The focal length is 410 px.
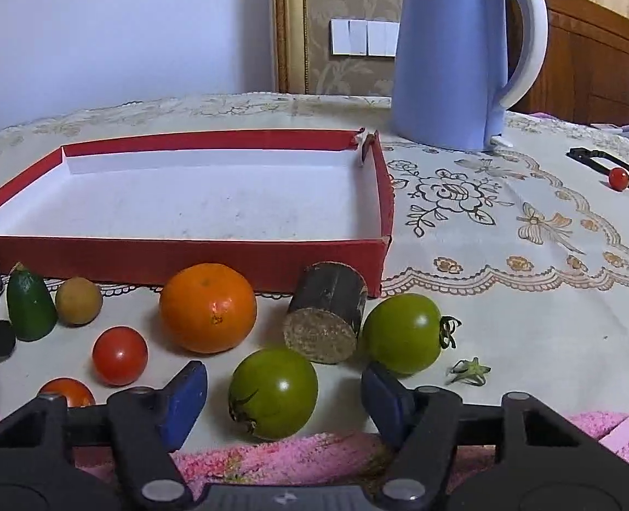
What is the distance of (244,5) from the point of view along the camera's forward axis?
2.786 ft

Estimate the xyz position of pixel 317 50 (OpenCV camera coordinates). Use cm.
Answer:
(1.3, -47.2, 86.3)

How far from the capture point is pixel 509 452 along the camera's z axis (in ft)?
0.206

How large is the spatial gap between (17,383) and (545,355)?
0.847 feet

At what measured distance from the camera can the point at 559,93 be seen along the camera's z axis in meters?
0.916

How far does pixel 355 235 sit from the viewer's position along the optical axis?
0.265m

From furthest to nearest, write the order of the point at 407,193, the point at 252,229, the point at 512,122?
the point at 512,122, the point at 407,193, the point at 252,229

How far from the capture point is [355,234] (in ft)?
0.875

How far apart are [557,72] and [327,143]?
0.940 m

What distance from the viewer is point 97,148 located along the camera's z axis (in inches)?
14.34

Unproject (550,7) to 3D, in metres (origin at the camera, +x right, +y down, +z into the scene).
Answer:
(0.664, -0.687, 0.841)

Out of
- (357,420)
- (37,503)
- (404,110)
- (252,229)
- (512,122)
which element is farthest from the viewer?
(512,122)

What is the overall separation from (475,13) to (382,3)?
0.570m

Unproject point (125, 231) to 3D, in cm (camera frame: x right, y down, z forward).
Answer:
(-13.3, -1.8, 26.9)

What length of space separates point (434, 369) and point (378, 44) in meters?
0.896

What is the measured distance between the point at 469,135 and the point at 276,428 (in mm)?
403

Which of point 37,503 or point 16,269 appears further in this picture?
point 16,269

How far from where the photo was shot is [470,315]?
0.203m

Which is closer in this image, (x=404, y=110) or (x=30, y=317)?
(x=30, y=317)

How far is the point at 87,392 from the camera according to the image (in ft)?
0.446

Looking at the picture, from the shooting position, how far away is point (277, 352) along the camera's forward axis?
0.462 ft

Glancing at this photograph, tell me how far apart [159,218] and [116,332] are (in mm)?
144

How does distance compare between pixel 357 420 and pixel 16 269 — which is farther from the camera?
pixel 16 269
